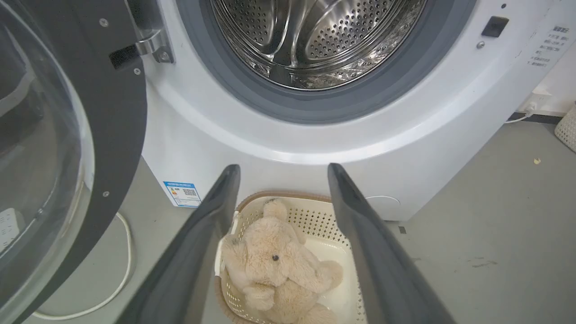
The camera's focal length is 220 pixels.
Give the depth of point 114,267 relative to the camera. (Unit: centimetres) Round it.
Around 48 centimetres

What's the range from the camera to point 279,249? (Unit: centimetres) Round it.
Around 35 centimetres

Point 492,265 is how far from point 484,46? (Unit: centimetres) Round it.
Around 56 centimetres

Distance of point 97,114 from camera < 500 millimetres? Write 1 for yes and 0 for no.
1

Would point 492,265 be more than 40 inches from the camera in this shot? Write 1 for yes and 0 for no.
0

